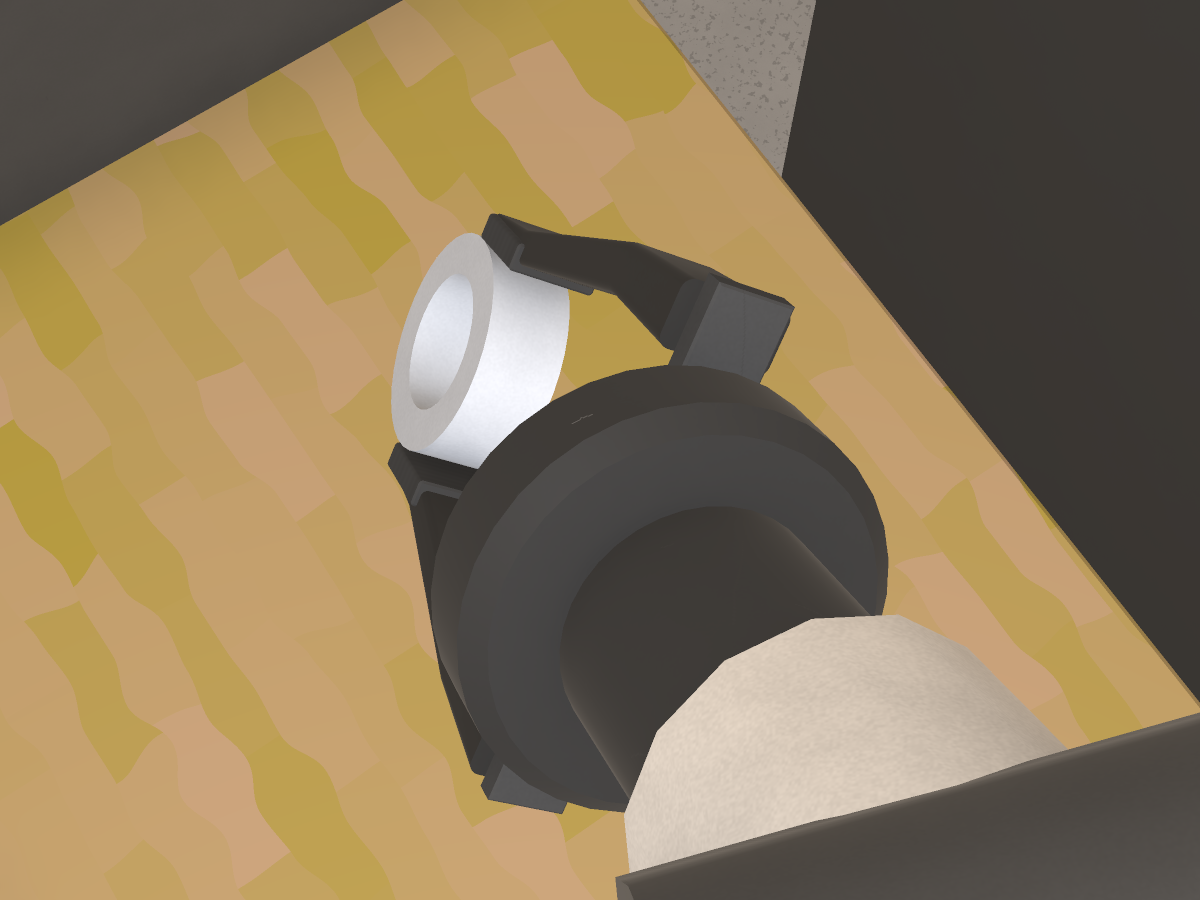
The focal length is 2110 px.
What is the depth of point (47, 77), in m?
0.706
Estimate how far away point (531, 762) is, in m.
0.368
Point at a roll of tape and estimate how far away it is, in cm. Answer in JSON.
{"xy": [492, 363], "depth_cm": 45.6}
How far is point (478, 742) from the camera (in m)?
0.402
